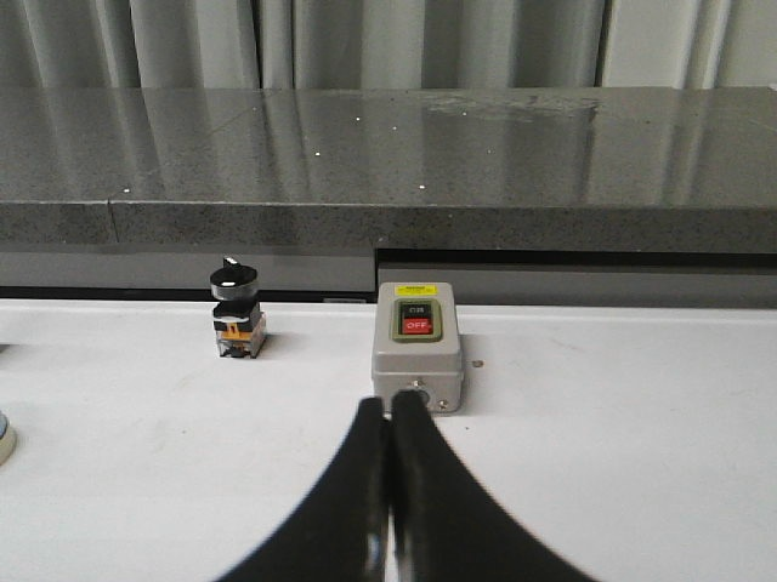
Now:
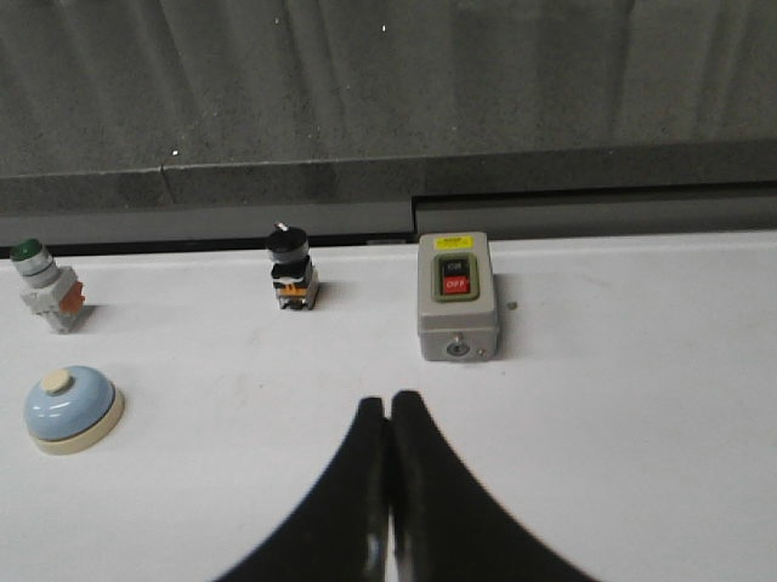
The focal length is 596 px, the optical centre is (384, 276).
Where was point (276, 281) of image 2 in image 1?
[217, 321]
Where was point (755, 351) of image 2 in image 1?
[743, 418]
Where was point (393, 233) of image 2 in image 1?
[353, 292]
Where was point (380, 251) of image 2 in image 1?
[337, 309]
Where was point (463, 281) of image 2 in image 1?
[425, 324]
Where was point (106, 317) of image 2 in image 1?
[17, 356]
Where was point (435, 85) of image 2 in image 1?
[404, 157]
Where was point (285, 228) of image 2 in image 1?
[234, 262]
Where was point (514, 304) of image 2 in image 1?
[479, 363]
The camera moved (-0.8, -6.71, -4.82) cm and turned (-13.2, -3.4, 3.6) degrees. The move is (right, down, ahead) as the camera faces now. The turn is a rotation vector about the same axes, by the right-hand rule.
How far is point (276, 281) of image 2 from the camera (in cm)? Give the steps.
Same point in image 1: (217, 321)
Lens distortion: small
Corrected for the turn = (217, 321) rotated by (13.2, 3.4, -3.6) degrees = (252, 193)
Disparity in y = 193 - 281 = -88 px
Pixels from centre = 193 - 276 = -83 px
Depth = (focal length * move down - pixels from centre * move ahead) / disparity = (596 * (-6.71) - (-83) * (-4.82)) / (-88) = (-3999.16 - 400.06) / (-88) = -4399.22 / (-88) = 50.0 cm
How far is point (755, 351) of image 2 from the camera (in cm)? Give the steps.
Same point in image 1: (743, 418)
Lens distortion: small
Corrected for the turn = (743, 418) rotated by (13.2, 3.4, -3.6) degrees = (788, 257)
Disparity in y = 257 - 351 = -94 px
Pixels from centre = 257 - 276 = -19 px
Depth = (focal length * move down - pixels from centre * move ahead) / disparity = (596 * (-6.71) - (-19) * (-4.82)) / (-94) = (-3999.16 - 91.58) / (-94) = -4090.74 / (-94) = 43.5 cm
